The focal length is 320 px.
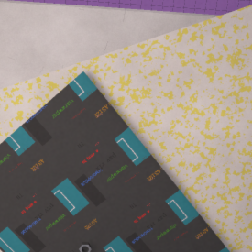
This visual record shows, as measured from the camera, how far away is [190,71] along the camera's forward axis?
0.918ft

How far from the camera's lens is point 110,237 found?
0.281 m

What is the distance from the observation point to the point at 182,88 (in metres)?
0.281

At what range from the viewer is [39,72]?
27.0 cm

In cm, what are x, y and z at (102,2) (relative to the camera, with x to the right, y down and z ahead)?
(-7.4, -36.0, 99.9)

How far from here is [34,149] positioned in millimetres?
266

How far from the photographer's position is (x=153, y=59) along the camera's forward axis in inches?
10.87

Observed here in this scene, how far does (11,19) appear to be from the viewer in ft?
0.864

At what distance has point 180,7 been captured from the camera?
40.22 inches

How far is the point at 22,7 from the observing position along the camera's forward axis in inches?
10.36
